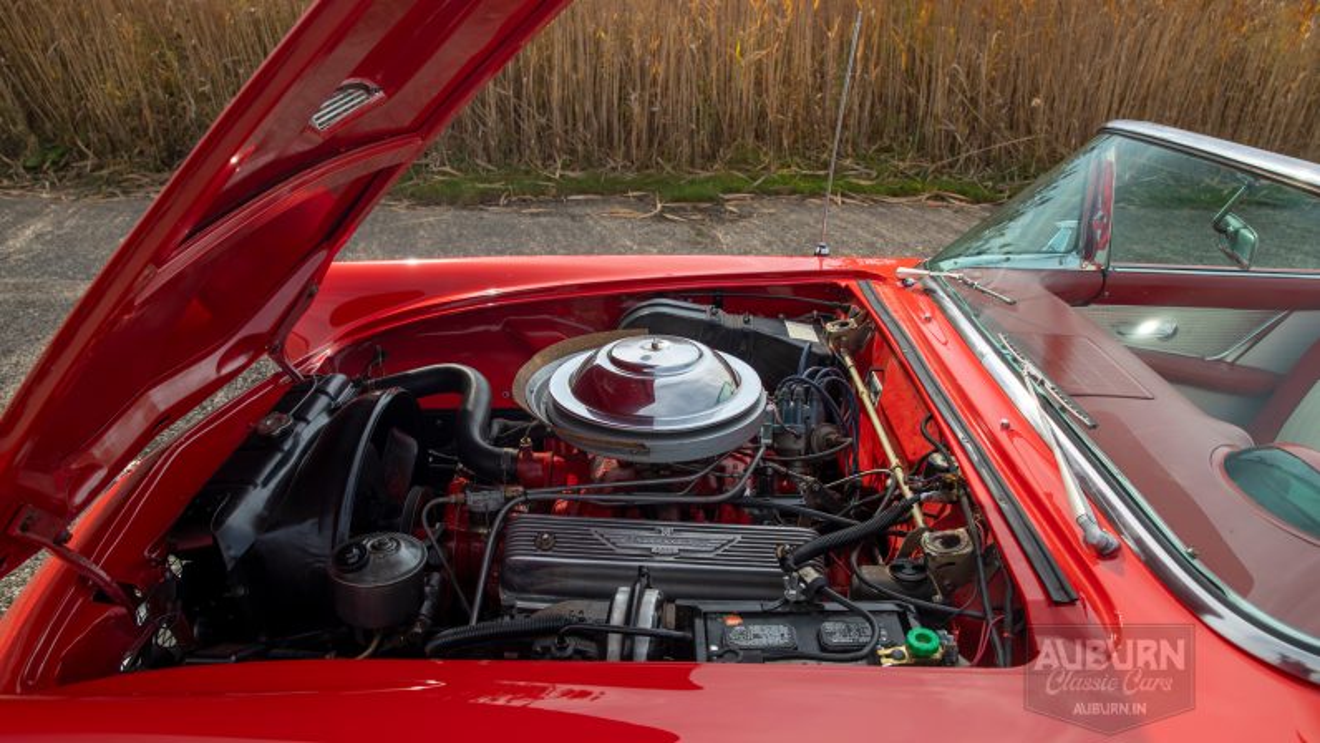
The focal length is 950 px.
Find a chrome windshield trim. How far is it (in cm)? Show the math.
Position in the image: (1148, 533)
Endpoints: (922, 284), (1310, 682)
Size in the image = √((1310 − 922)² + (682 − 284)²) = 556 px
Actual size ≈ 71.1 cm
Depth = focal length × actual size ÷ size in the image = 950 × 71.1 ÷ 556 = 121.5 cm
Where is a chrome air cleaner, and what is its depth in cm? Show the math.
Position in the image: (647, 398)
Endpoints: (521, 392), (763, 405)
Size in the image = √((763 − 521)² + (405 − 392)²) = 242 px
Actual size ≈ 41.0 cm
Depth = focal length × actual size ÷ size in the image = 950 × 41.0 ÷ 242 = 161.0 cm
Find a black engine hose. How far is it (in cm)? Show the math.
Position in the image: (499, 631)
Endpoints: (427, 644), (579, 619)
Size in the image = √((579 − 427)² + (644 − 619)²) = 154 px
Actual size ≈ 20.8 cm
Depth = focal length × actual size ÷ size in the image = 950 × 20.8 ÷ 154 = 128.3 cm
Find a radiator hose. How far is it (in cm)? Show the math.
Position in the image: (466, 415)
Endpoints: (423, 367), (514, 478)
Size in the image = √((514 − 423)² + (478 − 367)²) = 144 px
Actual size ≈ 26.7 cm
Depth = focal length × actual size ÷ size in the image = 950 × 26.7 ÷ 144 = 176.1 cm
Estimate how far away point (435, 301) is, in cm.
203.9
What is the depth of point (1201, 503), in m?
1.28
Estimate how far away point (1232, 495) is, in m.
1.29
